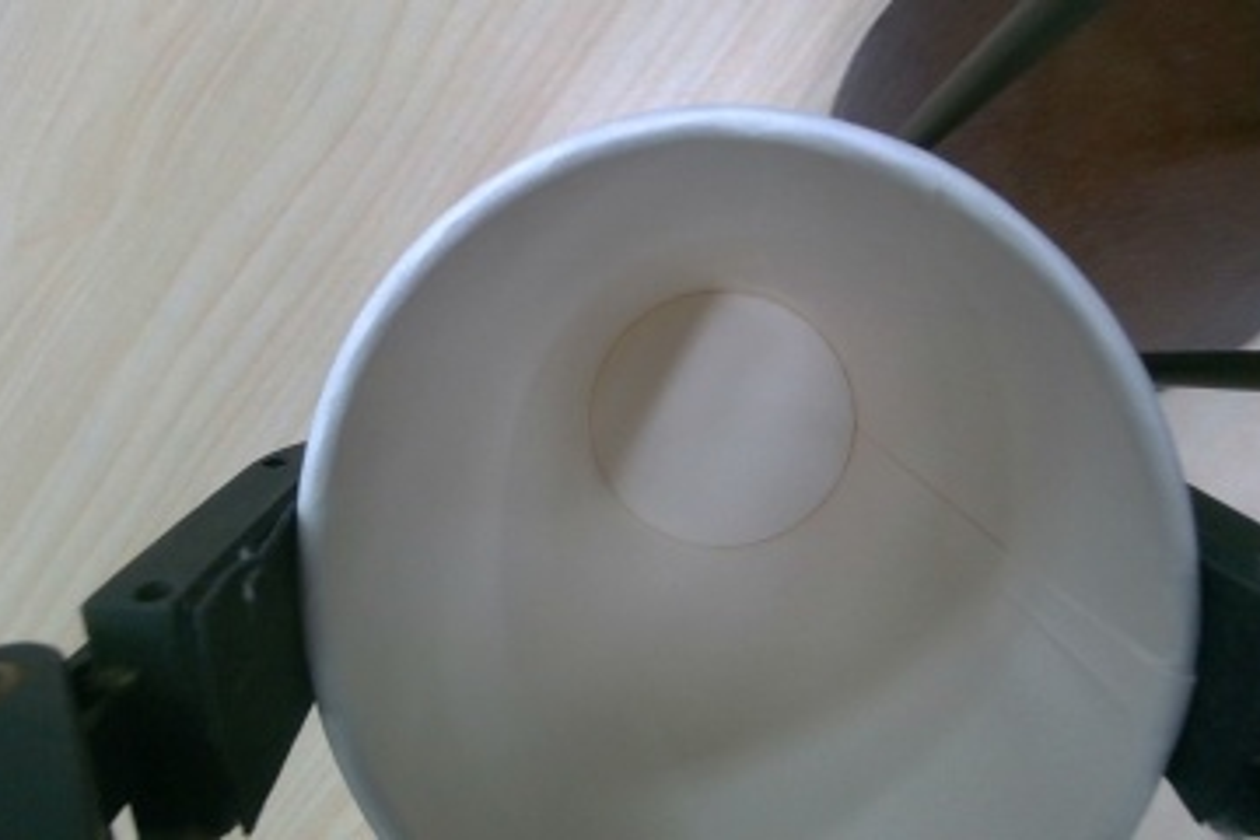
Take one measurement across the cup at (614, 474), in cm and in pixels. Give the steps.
Physical span ≈ 7.5 cm
Edges: (306, 474), (1177, 474)
Span in the image = 1177 − 306 = 871 px
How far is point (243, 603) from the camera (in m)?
0.065
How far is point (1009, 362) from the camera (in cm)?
7.7
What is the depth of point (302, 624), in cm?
7.4
